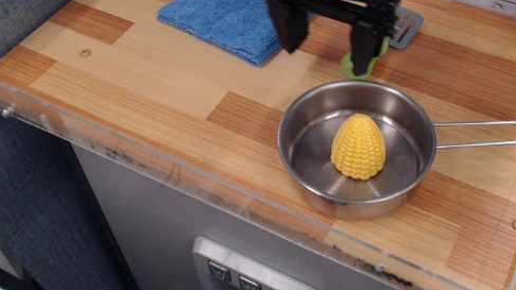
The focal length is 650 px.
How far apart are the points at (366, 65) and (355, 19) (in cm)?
3.6
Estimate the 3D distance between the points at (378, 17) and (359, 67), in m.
0.043
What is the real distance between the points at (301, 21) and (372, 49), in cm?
6.9
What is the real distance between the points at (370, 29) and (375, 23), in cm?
0.5
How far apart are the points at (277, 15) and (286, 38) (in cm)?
2.1
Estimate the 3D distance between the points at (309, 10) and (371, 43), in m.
0.051
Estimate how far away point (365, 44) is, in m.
0.414
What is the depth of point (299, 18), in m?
0.458
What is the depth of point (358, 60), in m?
0.429
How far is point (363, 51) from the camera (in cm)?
42.0
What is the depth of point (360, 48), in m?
0.420
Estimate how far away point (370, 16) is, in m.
0.406
